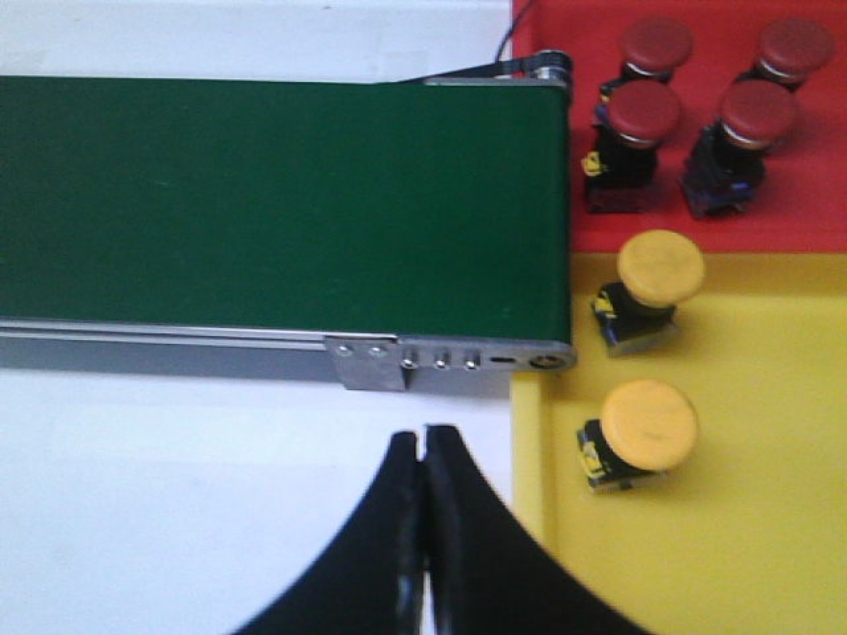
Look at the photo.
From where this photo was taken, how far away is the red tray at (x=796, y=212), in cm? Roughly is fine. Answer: Roughly 39 centimetres
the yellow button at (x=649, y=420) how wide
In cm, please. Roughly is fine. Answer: Roughly 4 centimetres
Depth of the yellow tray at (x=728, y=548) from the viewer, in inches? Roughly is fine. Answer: Roughly 12 inches
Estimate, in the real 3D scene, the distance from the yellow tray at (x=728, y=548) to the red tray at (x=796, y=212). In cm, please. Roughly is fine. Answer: Roughly 20 centimetres
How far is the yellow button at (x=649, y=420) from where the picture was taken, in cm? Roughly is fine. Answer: Roughly 26 centimetres
